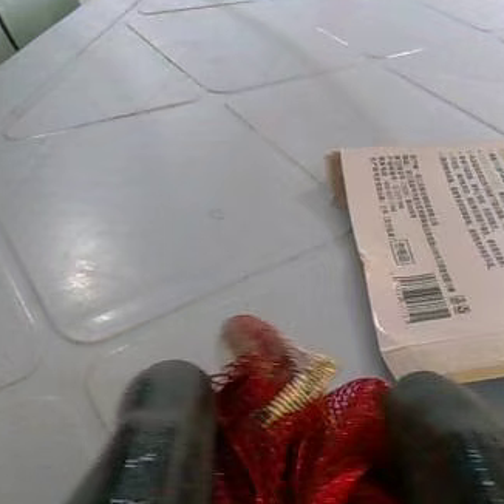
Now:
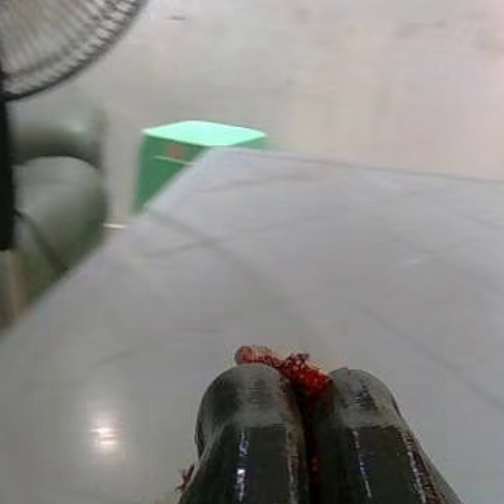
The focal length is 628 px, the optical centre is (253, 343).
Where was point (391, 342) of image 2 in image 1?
[449, 120]
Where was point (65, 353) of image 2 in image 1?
[44, 110]
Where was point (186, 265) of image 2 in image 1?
[189, 29]
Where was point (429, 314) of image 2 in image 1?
[489, 96]
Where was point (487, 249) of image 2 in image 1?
out of view
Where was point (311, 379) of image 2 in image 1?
on the gripper
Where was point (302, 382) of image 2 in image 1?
on the gripper
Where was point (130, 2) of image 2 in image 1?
out of view
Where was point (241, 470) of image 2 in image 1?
on the gripper
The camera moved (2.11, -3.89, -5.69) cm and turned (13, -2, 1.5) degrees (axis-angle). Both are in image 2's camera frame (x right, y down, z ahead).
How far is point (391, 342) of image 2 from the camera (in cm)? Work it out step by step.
In image 1: (449, 120)
Lens distortion: small
Corrected for the turn = (449, 120) rotated by (-13, 2, -1.5) degrees = (458, 264)
Parallax in y = 264 - 342 = -78 px
Pixels from centre = 264 - 343 = -79 px
Depth = (focal length · move down - pixels from centre · move ahead) / parallax = (628 · (-3.89) - (-79) · (-5.69)) / (-78) = (-2442.92 - 449.51) / (-78) = -2892.43 / (-78) = 37.1 cm
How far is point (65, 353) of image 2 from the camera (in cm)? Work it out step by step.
In image 1: (44, 110)
Lens distortion: small
Corrected for the turn = (44, 110) rotated by (-13, 2, -1.5) degrees = (75, 268)
Parallax in y = 268 - 353 = -85 px
Pixels from centre = 268 - 343 = -75 px
Depth = (focal length · move down - pixels from centre · move ahead) / parallax = (628 · (-3.89) - (-75) · (-5.69)) / (-85) = (-2442.92 - 426.75) / (-85) = -2869.67 / (-85) = 33.8 cm
